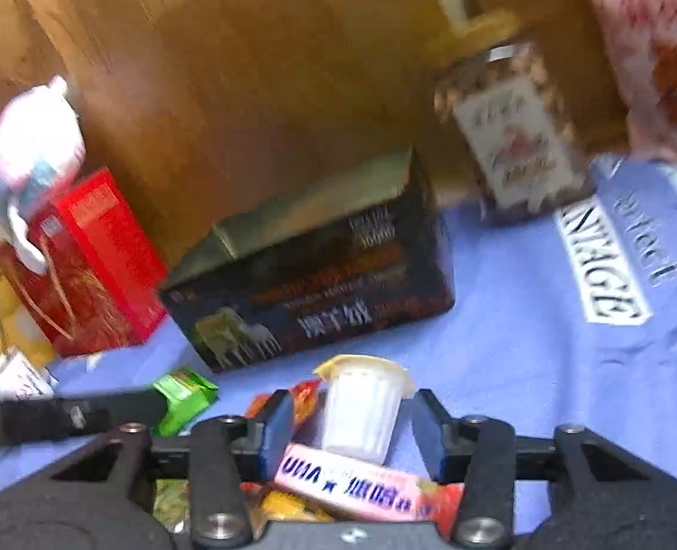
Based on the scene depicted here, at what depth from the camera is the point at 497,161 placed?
0.296 meters

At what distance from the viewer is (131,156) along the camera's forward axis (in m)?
0.479

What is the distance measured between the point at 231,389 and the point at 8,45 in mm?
559

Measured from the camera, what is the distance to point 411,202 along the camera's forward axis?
0.789ft

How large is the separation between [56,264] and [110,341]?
11.7cm

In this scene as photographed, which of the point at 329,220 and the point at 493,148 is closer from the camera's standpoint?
the point at 329,220

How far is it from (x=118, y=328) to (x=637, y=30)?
57.9 cm

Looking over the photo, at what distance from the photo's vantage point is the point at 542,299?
0.220 m

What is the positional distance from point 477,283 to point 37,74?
1.898ft

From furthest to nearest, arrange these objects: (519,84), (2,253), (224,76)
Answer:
(2,253), (224,76), (519,84)

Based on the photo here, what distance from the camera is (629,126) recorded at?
0.308m

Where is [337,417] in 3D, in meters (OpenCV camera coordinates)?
(0.000, 0.063, 0.187)

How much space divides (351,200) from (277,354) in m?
0.123

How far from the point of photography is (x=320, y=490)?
0.168 m

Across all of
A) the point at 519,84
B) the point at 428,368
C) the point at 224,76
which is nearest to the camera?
the point at 428,368

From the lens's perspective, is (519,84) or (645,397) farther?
(519,84)

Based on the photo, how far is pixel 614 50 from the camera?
10.40 inches

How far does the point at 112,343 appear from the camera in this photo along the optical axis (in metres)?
0.484

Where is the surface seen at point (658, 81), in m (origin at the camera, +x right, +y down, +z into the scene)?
(0.230, -0.144, 0.233)

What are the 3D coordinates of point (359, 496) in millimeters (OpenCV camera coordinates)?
(8, 90, 164)

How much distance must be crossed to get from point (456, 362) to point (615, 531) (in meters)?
0.177

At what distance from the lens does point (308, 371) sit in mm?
280

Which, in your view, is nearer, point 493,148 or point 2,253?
point 493,148
